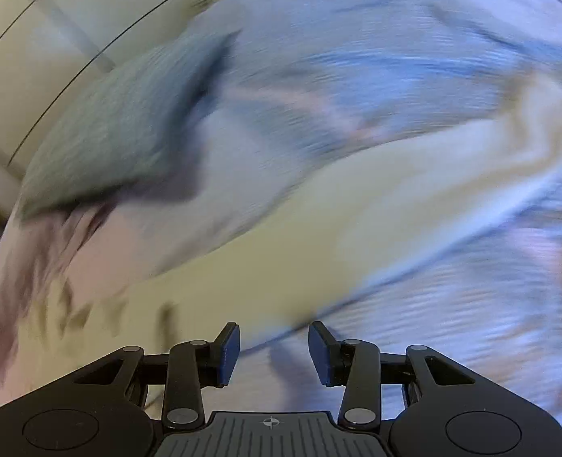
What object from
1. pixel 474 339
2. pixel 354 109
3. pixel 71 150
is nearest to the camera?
pixel 474 339

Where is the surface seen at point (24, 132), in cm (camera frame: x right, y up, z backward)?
(-156.3, 64.9, -129.6)

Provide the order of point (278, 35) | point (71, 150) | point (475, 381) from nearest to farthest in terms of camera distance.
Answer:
1. point (475, 381)
2. point (71, 150)
3. point (278, 35)

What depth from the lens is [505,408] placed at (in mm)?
46

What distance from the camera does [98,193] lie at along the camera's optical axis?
1.221 feet

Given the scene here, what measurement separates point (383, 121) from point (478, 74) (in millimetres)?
129

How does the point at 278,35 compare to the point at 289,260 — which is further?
the point at 278,35

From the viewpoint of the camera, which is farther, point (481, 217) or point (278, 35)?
point (278, 35)

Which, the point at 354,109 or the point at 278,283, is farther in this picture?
the point at 354,109

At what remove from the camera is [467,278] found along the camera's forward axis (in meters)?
0.148

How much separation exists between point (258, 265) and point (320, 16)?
0.393 m

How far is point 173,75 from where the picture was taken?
41.3cm

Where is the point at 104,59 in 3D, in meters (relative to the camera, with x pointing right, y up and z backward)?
(-1.039, 1.056, -1.392)

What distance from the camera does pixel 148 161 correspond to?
317 millimetres

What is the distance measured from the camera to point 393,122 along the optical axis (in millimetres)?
248

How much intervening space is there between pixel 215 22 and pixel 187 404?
83.9 cm

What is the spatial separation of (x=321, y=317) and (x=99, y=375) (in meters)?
0.129

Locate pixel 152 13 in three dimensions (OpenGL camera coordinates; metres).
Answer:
(-0.751, 1.340, -1.387)

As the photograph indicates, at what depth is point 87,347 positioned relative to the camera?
11.25 inches

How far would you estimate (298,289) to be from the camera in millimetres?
189

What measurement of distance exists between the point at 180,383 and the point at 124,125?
0.351m

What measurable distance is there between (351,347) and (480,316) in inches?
3.74

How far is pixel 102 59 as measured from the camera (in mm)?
1388
